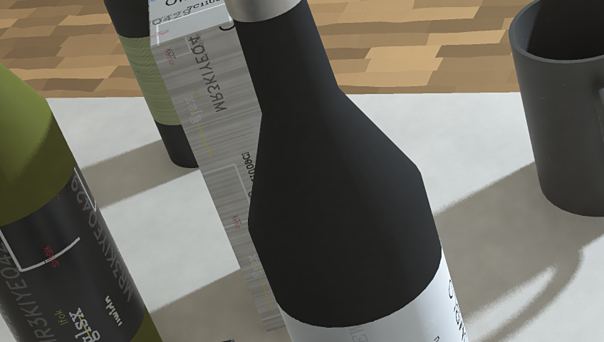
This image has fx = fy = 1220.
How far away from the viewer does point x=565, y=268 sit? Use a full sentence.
From the lens, point x=565, y=268 is about 0.711m away.
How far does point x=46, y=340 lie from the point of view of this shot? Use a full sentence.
From the viewpoint of this photo, point x=46, y=340 is 0.682m away.
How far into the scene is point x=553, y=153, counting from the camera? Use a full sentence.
From the look of it, point x=553, y=153 is 0.726m from the camera.
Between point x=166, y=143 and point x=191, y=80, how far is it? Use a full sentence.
Point x=191, y=80 and point x=166, y=143 sit about 0.275m from each other.
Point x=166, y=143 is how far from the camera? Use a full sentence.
The picture puts point x=166, y=143 at a depth of 0.907m.
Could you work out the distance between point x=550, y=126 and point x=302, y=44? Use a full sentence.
Between point x=550, y=126 and point x=302, y=44, the distance is 0.299m.
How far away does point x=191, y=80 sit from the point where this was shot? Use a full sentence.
Looking through the camera, point x=191, y=80 is about 0.636m away.
